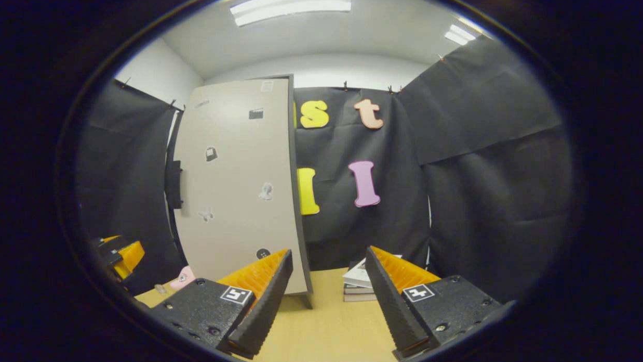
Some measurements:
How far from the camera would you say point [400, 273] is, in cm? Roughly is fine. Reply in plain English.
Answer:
Close to 9 centimeters.
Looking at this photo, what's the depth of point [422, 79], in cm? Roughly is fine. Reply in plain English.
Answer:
The camera is 68 centimeters from point [422, 79].
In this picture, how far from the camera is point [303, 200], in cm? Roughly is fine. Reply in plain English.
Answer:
I'd estimate 84 centimeters.
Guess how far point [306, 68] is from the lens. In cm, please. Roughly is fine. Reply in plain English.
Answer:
It's roughly 91 centimeters from the lens.
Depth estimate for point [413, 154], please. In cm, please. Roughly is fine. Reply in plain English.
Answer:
82 centimeters, roughly.
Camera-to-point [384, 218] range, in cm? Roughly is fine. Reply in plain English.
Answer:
It's about 80 centimeters away.
